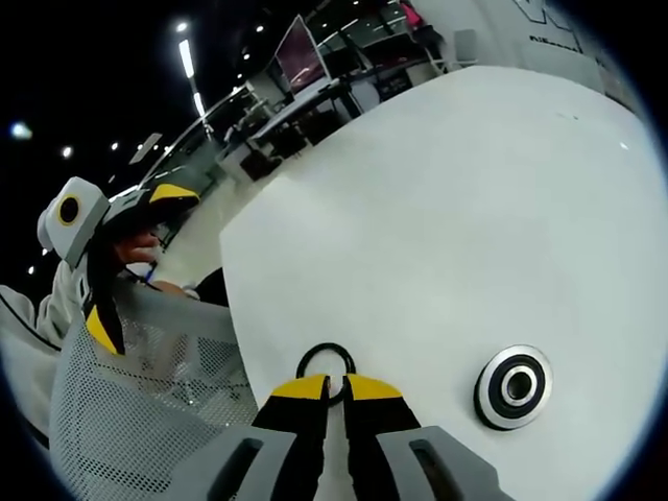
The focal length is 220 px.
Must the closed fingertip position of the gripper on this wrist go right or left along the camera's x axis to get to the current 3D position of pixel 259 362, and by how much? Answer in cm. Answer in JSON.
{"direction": "left", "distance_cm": 7.3}

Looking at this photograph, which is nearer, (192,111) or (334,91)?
(334,91)

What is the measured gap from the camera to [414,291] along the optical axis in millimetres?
145

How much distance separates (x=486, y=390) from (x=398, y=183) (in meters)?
0.21

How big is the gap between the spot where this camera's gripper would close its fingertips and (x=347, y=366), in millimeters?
9

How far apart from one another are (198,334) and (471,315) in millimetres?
259

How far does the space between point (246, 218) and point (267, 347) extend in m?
0.29

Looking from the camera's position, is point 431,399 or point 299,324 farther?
point 299,324

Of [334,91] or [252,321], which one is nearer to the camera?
[252,321]

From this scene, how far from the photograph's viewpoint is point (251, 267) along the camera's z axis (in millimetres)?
273

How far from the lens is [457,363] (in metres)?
0.10

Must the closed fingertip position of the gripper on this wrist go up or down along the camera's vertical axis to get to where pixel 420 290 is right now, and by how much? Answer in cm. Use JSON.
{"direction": "up", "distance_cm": 4.5}

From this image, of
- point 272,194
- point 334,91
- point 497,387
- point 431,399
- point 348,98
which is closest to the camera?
point 497,387

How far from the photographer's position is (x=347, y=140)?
38.8 centimetres

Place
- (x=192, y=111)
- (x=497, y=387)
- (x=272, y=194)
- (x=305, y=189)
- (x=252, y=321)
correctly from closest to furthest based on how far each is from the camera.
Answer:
1. (x=497, y=387)
2. (x=252, y=321)
3. (x=305, y=189)
4. (x=272, y=194)
5. (x=192, y=111)

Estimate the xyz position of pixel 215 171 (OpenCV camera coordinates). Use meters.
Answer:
(-2.801, -2.177, 4.205)

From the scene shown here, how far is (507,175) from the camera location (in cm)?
15.3

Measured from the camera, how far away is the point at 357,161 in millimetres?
305

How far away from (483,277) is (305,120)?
3181mm

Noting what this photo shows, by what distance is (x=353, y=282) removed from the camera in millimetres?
177

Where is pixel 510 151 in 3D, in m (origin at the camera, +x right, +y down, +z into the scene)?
(0.197, -0.129, 0.166)

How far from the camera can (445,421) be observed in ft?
0.28

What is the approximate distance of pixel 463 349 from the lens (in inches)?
4.16

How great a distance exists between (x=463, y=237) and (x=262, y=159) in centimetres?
389.3

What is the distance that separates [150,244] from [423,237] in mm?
283

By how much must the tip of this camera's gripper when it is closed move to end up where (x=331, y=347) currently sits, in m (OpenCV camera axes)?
(-0.008, -0.004, 0.024)

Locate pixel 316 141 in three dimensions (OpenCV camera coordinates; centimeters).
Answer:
(-25.2, -156.5, 245.0)
